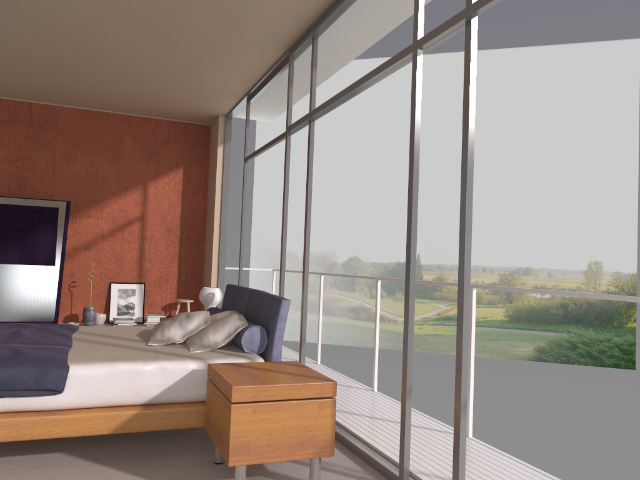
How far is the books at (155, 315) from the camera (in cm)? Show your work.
Opposite edges: (144, 315), (166, 315)
True size: about 28.6 cm
Apparent size = 166 - 144 = 22 px
Focal length: about 550 px
Distance = focal length * true size / apparent size = 550 * 28.6 / 22 = 715.0 cm
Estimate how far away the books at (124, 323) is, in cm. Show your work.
Opposite edges: (111, 323), (137, 323)
True size: about 33.3 cm
Apparent size = 137 - 111 = 26 px
Distance = focal length * true size / apparent size = 550 * 33.3 / 26 = 704.4 cm
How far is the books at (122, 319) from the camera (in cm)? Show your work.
Opposite edges: (113, 319), (134, 319)
True size: about 28.2 cm
Apparent size = 134 - 113 = 21 px
Distance = focal length * true size / apparent size = 550 * 28.2 / 21 = 738.6 cm
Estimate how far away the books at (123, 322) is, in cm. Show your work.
Opposite edges: (113, 322), (134, 323)
True size: about 28.0 cm
Apparent size = sqrt((134 - 113)^2 + (323 - 322)^2) = 21 px
Distance = focal length * true size / apparent size = 550 * 28.0 / 21 = 733.3 cm
